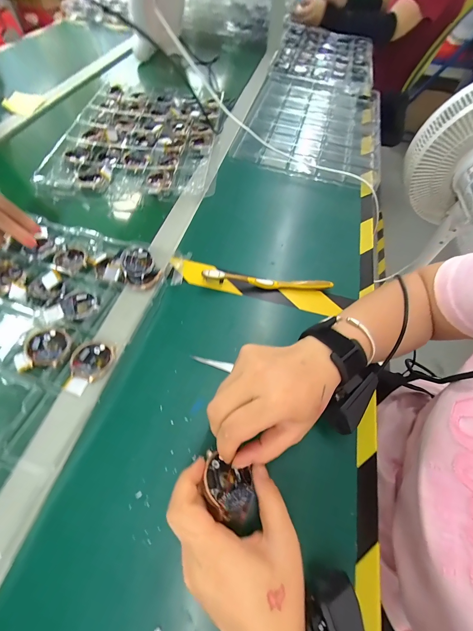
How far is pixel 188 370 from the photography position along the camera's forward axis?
309mm

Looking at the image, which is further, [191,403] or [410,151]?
[410,151]

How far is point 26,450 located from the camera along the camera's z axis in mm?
254

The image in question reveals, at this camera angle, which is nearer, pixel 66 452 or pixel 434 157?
pixel 66 452

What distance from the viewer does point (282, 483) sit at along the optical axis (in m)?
0.263

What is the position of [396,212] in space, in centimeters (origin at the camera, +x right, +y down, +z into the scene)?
(90.1, -57.2, 150.5)

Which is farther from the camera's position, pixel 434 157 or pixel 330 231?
pixel 434 157

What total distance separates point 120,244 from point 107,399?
0.764ft

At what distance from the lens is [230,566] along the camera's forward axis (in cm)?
16.1

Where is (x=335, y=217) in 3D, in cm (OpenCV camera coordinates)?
(18.2, -17.8, 49.4)

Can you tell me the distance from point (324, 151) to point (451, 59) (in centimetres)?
225.5

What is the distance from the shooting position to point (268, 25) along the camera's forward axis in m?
0.891

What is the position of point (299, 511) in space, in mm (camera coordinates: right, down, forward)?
(61, 191, 250)

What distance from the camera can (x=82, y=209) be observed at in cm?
48.4

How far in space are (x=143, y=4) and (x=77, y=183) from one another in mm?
750

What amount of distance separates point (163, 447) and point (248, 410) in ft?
0.417

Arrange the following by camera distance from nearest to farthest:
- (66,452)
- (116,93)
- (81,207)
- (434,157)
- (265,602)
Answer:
(265,602) < (66,452) < (81,207) < (434,157) < (116,93)

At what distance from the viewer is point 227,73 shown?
1.032 m

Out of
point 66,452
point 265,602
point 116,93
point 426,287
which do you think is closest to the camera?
point 265,602

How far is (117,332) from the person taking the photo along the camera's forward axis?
0.321m

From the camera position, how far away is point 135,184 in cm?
49.4

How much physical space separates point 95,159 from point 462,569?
730 mm
